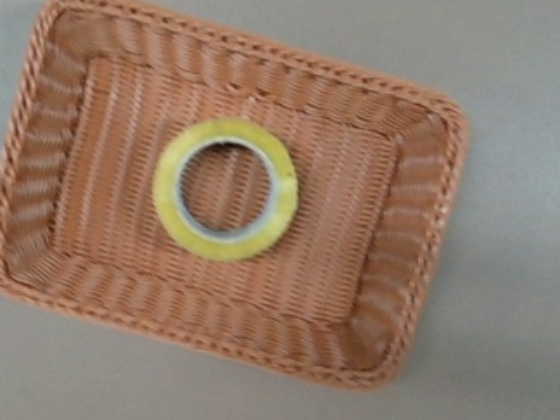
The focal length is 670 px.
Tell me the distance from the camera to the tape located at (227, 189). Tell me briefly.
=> I'd estimate 57.7cm.
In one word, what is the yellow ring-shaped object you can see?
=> Tape
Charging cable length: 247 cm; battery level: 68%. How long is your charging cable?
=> 247 cm
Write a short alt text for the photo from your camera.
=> Roll of tape in a woven basket
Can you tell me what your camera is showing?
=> A roll of yellowish tape lies inside a rectangular brown woven basket on a plain grey surface.
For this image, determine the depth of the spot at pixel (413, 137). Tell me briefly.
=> That's 56.8cm.
